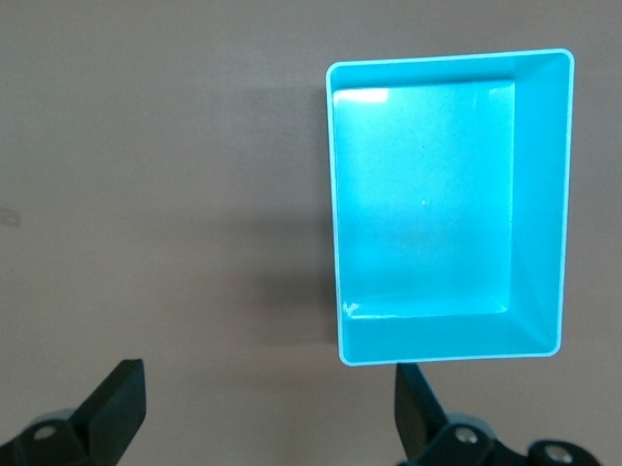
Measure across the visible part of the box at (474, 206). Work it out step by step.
True size ≈ 25.5 cm
Endpoints: (333, 213), (568, 202)
Size in pixels = √((568 − 333)² + (213 − 202)²) = 235 px
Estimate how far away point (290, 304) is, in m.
0.562
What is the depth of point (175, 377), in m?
0.583
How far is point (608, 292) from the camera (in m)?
0.550
